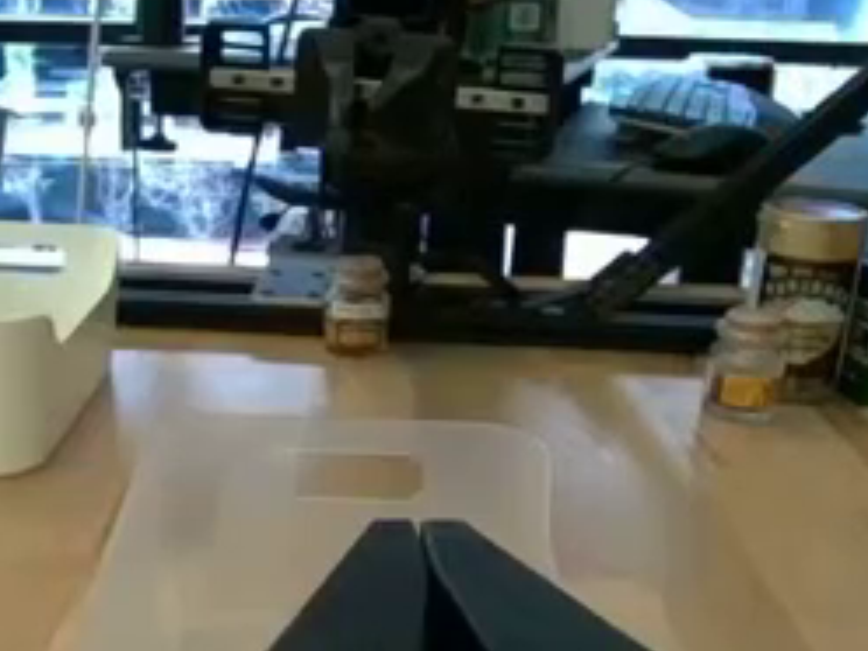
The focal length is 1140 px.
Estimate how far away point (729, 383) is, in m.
0.630
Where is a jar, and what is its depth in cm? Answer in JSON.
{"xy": [747, 348], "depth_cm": 62.2}
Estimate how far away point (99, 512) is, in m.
0.511
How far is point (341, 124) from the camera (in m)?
0.511
